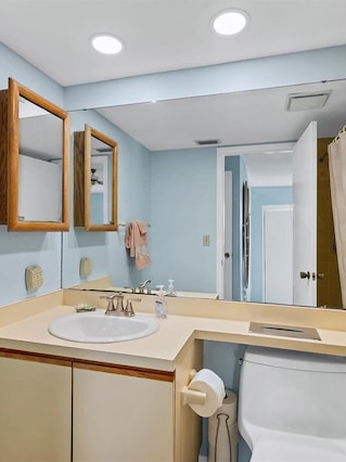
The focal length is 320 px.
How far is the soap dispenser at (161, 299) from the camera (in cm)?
170.8
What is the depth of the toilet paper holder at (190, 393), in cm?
123.8
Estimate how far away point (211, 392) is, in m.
1.243
